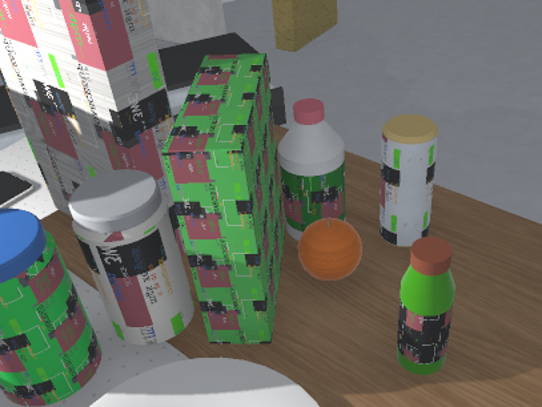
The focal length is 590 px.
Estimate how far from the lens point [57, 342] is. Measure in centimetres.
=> 47.2 centimetres
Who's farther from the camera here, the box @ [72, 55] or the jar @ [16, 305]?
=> the box
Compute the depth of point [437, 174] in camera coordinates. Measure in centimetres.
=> 214.0 centimetres
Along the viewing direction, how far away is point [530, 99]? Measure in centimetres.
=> 253.8 centimetres
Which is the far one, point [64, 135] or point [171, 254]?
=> point [64, 135]
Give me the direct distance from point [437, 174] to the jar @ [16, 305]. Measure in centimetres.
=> 189.1 centimetres
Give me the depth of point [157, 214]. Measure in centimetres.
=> 48.1 centimetres
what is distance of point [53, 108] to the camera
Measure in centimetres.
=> 59.7 centimetres
